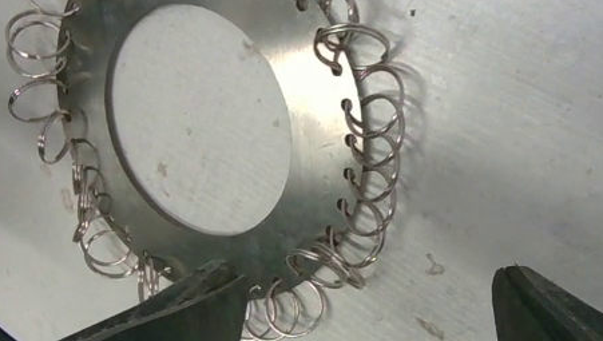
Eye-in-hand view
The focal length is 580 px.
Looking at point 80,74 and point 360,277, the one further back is point 80,74.
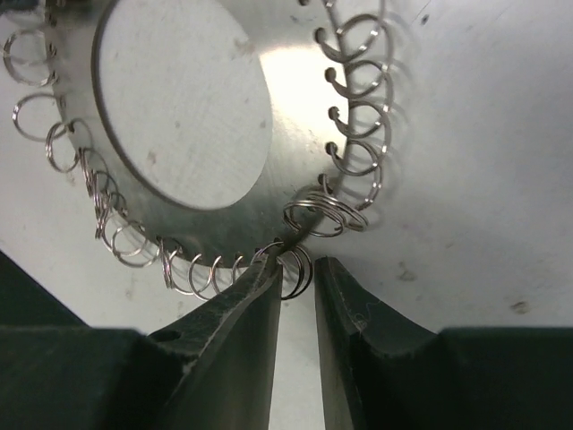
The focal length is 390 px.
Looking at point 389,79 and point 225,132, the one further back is point 225,132.
